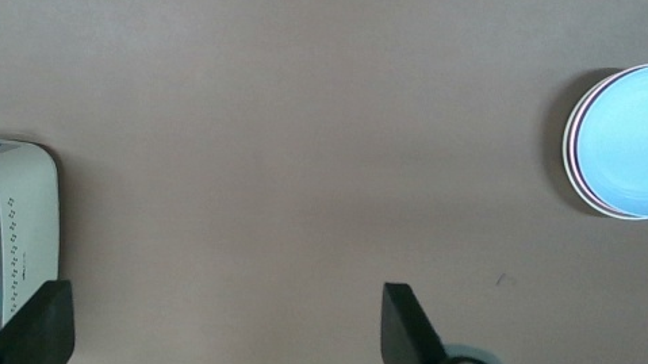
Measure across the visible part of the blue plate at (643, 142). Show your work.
Physical size ≈ 18.4 cm
Edge pixels: (632, 73), (632, 214)
Size in the image = 214 - 73 = 141 px
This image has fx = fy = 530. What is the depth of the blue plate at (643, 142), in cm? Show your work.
Distance = focal length × physical size / size in the image = 530 × 18.4 / 141 = 69.2 cm
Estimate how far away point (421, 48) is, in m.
0.686
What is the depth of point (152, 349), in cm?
71.7
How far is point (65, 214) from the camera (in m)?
0.701
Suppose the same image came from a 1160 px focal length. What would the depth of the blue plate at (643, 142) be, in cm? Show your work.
Distance = focal length × physical size / size in the image = 1160 × 18.4 / 141 = 151.4 cm
